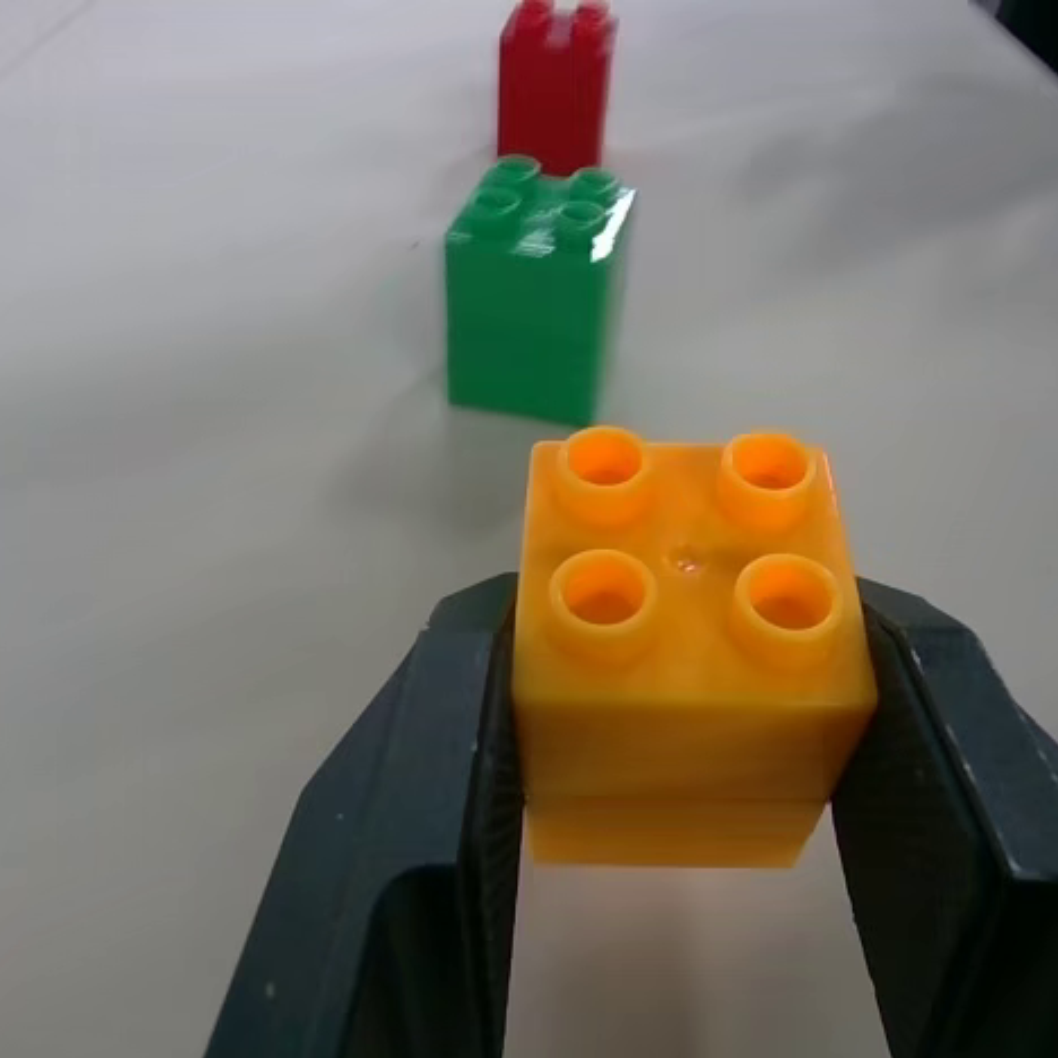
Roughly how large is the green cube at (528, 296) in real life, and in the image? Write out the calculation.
Real span ≈ 5.0 cm
Endpoints: (510, 412), (547, 178)
Span in the image = √((547 − 510)² + (412 − 178)²) = 237 px
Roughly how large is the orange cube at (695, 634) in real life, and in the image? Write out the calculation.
Real span ≈ 4.6 cm
Endpoints: (688, 865), (702, 447)
Span in the image = √((702 − 688)² + (865 − 447)²) = 418 px
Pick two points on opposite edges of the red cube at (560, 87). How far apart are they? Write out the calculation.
Real span ≈ 3.0 cm
Endpoints: (501, 85), (607, 89)
Span in the image = √((607 − 501)² + (89 − 85)²) = 106 px
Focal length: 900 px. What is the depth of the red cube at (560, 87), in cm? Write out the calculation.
Distance = focal length × real span / span in the image = 900 × 3.0 / 106 = 25.5 cm
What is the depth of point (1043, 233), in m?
0.269
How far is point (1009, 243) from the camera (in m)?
0.264
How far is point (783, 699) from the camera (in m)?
0.076
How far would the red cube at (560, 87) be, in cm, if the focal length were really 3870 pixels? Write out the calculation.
Distance = focal length × real span / span in the image = 3870 × 3.0 / 106 = 109.5 cm
